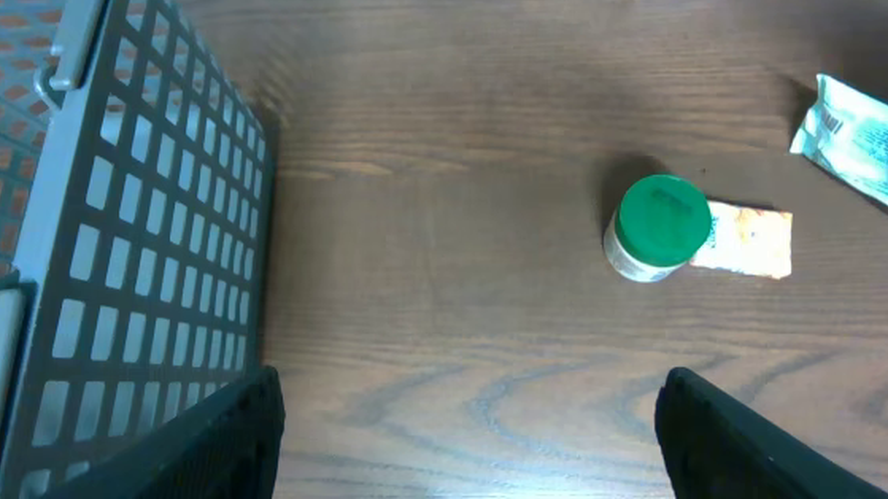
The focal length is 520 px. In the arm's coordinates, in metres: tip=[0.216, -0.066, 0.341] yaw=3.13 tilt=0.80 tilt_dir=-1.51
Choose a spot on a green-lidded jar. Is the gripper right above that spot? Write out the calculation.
Green-lidded jar: pixel (661, 221)
Where the gripper would land: (498, 398)
Error right in the picture ≈ 0.121 m
Error up in the picture ≈ 0.119 m
Picture right, in the arm's axes = (cos(yaw), sin(yaw)) = (cos(3.13), sin(3.13)) = (-1.000, 0.012)
Picture up, in the arm's axes = (-sin(yaw), cos(yaw)) = (-0.012, -1.000)
Move = error right * picture right + error up * picture up = 0.121 * (-1.000, 0.012) + 0.119 * (-0.012, -1.000) = (-0.122, -0.118) m
Target = tip + move = (0.216, -0.066) + (-0.122, -0.118) = (0.094, -0.184) m
Length of the move = sqrt((-0.122)^2 + (-0.118)^2) = 0.170 m
Lined up (within 0.02 m)? 0.170 >= 0.02, so no
